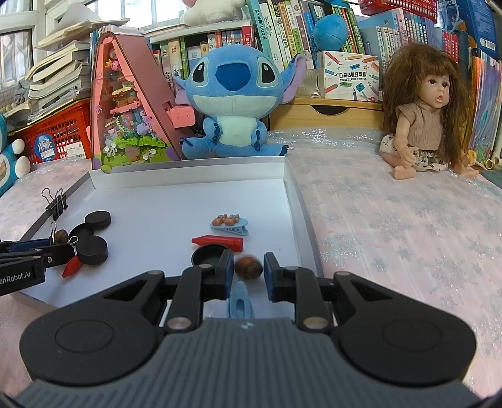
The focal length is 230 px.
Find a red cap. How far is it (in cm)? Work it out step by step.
Location: (219, 239)
Opposite edges: (192, 238), (243, 245)
Size in the image = √((243 - 192)² + (245 - 238)²) = 51 px
Physical size ≈ 4.7 cm
Depth = focal length · physical size / size in the image = 230 · 4.7 / 51 = 21.2 cm
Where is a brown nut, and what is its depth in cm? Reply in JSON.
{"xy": [248, 267], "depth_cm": 16.3}
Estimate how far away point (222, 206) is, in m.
0.261
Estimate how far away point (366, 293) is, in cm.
7.3
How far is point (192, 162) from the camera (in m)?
0.300
